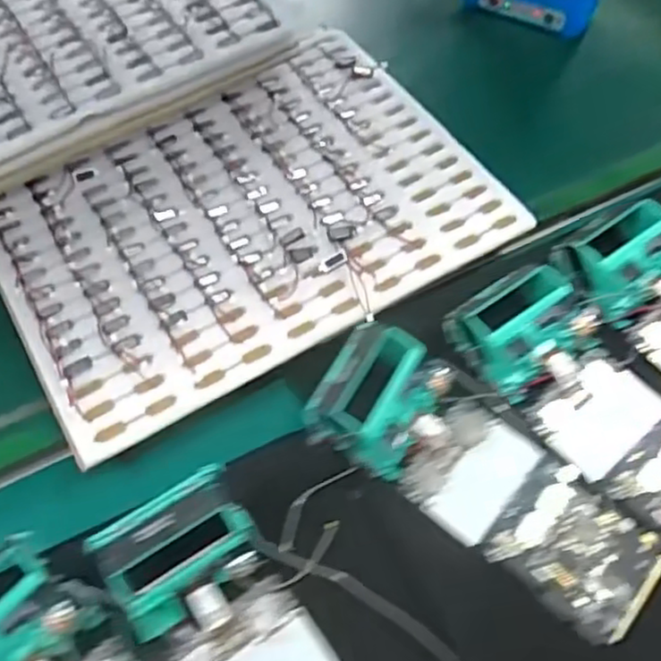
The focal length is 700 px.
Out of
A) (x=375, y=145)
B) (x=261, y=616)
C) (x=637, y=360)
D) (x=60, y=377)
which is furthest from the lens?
(x=375, y=145)

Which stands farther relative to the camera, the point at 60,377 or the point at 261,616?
the point at 60,377

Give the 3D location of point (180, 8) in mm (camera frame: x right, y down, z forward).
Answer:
(-107, -229, 488)

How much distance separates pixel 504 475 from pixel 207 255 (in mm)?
221

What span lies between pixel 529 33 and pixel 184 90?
12.39 inches

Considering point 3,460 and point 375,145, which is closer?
point 3,460

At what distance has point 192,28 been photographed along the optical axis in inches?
18.86

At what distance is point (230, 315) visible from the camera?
0.419m

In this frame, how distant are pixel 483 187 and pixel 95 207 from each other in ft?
0.854

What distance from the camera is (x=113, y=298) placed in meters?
0.421

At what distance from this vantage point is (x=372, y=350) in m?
0.386

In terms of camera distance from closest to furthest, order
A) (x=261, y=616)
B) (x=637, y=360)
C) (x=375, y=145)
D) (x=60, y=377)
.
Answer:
(x=261, y=616), (x=60, y=377), (x=637, y=360), (x=375, y=145)

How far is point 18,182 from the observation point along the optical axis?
465 millimetres

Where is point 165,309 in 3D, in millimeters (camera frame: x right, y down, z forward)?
(-101, -13, 419)

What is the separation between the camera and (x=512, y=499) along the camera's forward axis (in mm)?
387

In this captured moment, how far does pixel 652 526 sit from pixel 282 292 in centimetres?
24.1

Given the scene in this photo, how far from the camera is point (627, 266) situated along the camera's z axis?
0.428 m

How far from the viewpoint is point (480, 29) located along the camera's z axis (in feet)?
2.034

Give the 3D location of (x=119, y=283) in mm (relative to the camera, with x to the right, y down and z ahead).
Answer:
(-131, -29, 426)

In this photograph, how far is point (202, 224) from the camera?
45.2cm

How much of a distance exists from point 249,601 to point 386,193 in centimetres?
26.9

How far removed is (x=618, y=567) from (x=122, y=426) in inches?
10.76

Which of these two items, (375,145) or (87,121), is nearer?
(87,121)
